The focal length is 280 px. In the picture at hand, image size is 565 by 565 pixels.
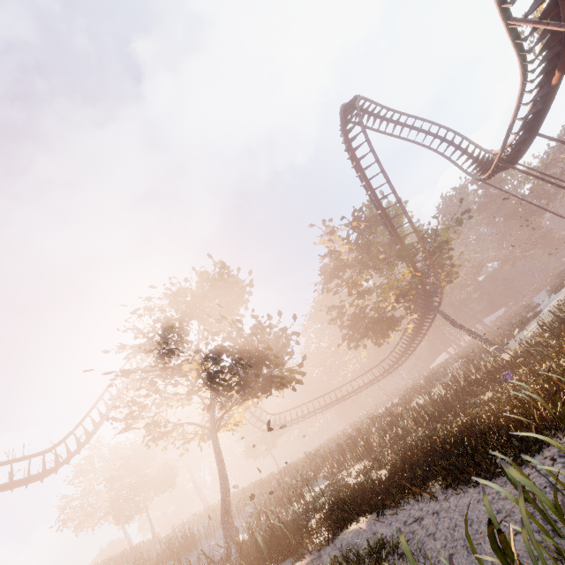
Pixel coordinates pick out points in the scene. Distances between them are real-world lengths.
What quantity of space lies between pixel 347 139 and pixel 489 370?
19488 millimetres

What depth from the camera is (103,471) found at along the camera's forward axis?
45312mm

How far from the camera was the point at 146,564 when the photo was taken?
62.3 ft

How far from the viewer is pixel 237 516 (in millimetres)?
21891

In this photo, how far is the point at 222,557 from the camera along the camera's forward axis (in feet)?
36.9

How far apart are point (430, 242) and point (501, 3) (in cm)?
1721

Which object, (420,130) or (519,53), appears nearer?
(519,53)

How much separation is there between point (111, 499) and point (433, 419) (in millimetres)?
42482

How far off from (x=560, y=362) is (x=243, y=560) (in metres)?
14.3

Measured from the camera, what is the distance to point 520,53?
10750mm

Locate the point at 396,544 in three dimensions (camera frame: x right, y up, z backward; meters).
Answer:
(2.27, -5.19, -5.61)

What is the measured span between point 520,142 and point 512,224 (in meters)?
59.7

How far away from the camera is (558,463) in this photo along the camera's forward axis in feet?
15.6

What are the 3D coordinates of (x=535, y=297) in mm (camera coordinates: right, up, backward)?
(54446, -3326, -60812)

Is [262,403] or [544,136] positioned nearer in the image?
[544,136]

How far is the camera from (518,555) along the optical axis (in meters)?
3.53

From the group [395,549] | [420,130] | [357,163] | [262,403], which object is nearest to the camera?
[395,549]

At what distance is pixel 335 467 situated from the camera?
63.4 ft

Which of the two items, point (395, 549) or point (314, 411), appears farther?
point (314, 411)

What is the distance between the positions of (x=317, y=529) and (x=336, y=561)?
161 inches

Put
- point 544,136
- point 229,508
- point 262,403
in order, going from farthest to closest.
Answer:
point 262,403 → point 544,136 → point 229,508

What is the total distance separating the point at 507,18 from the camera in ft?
30.6

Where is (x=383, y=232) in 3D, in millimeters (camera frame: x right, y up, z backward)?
(10522, 5192, -29406)
